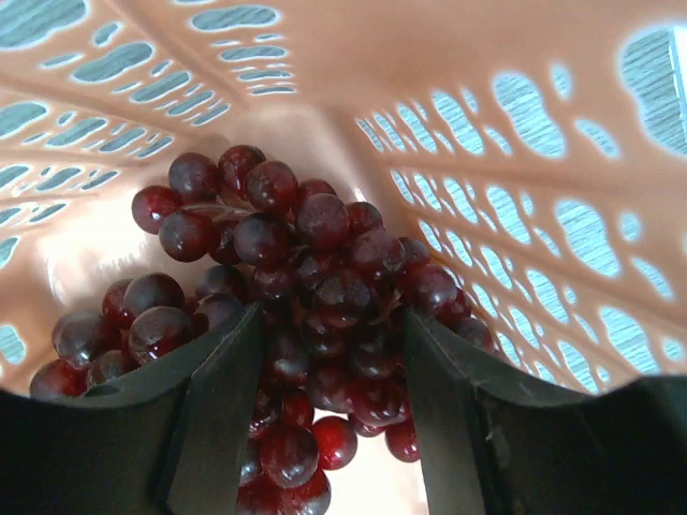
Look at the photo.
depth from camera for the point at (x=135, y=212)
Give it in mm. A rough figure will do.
153
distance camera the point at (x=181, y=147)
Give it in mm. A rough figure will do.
157
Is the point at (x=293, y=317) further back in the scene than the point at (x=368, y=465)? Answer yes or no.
No.
